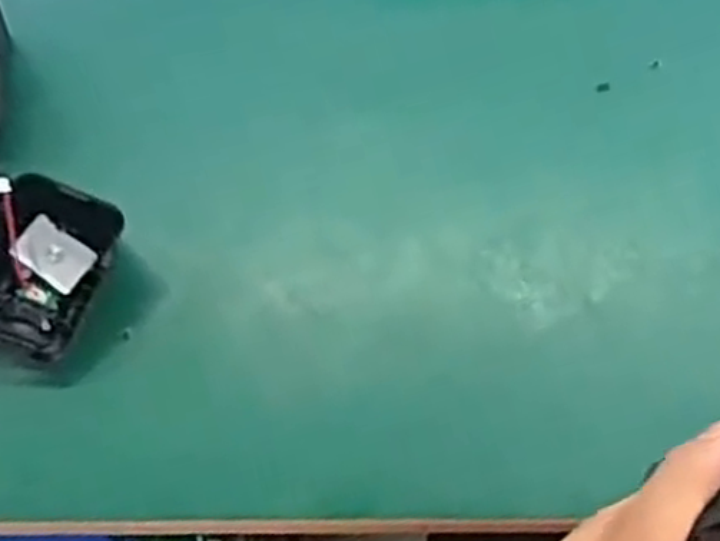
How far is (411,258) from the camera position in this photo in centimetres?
42.5

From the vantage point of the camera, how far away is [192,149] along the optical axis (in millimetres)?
455

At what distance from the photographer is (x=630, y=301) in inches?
15.99

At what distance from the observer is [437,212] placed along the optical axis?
43.1 centimetres

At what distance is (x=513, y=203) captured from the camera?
0.430 metres

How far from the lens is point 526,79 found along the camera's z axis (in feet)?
1.498

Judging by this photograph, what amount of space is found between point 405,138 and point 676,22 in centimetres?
14.3

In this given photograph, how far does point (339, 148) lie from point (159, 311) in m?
0.106

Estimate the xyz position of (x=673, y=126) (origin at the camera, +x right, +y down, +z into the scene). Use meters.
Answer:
(0.141, -0.065, 0.439)

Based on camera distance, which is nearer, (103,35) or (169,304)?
(169,304)

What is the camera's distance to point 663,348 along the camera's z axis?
397 millimetres

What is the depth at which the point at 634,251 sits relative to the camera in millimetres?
414

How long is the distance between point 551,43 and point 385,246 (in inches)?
5.13

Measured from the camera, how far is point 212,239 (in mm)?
437

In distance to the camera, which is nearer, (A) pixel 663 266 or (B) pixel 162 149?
(A) pixel 663 266

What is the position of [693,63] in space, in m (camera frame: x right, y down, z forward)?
(0.155, -0.097, 0.454)

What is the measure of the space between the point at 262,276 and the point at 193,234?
0.036 m

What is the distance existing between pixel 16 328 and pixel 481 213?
0.641 feet

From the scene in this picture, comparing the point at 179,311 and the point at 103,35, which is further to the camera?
the point at 103,35

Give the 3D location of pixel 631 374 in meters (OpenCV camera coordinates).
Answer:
(0.111, 0.042, 0.395)

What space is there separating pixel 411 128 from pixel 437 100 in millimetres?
19
